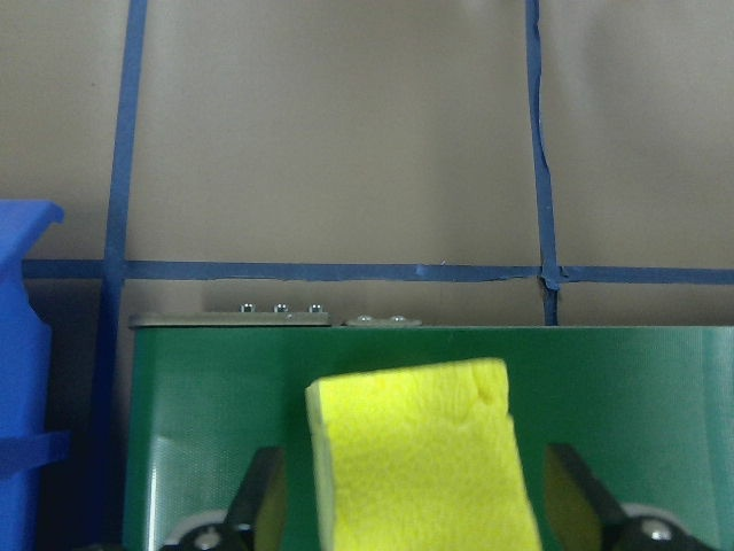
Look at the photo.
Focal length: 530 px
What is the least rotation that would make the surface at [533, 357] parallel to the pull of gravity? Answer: ~87 degrees
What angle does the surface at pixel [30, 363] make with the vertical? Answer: ~5 degrees
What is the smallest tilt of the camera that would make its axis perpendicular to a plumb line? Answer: ~76 degrees
